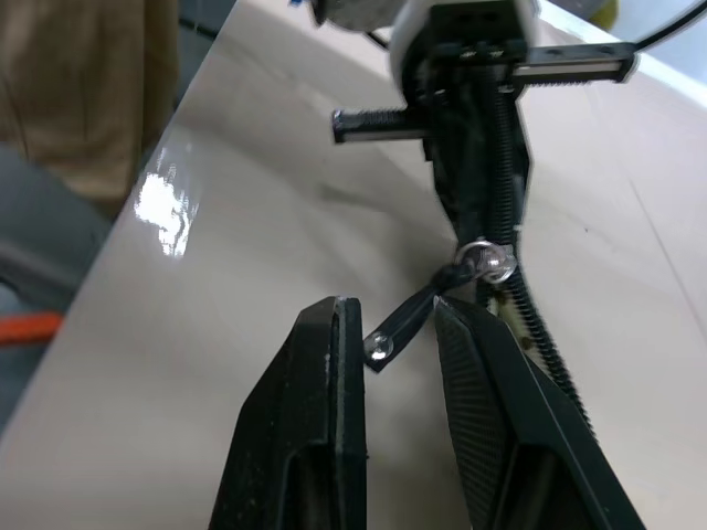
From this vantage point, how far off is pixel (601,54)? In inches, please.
The depth is 6.7 in.
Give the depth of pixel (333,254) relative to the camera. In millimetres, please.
222 mm, roughly.
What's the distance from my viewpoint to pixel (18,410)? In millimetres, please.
The depth is 139 mm.
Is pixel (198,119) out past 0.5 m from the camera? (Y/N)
N
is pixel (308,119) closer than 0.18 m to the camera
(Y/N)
N
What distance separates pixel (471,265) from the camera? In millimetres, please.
126 mm or so.
